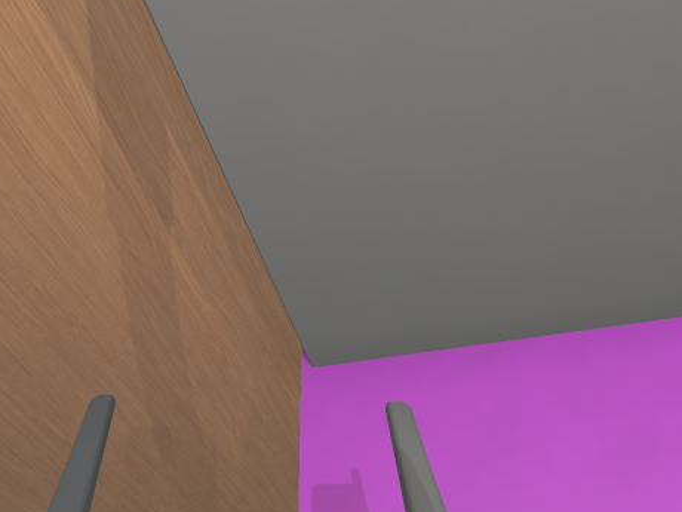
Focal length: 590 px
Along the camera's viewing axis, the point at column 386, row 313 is fifty-two centimetres out.
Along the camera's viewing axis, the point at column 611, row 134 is forty centimetres out.
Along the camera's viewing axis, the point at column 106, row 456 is one hundred ninety-seven centimetres out.
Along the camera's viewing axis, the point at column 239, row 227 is one hundred twenty-six centimetres out.
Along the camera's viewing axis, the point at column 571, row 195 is forty-four centimetres out.
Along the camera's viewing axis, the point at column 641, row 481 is forty-five centimetres out.
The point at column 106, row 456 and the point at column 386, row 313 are one hundred eighty-one centimetres apart.
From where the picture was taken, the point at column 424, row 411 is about fifty-two centimetres away.
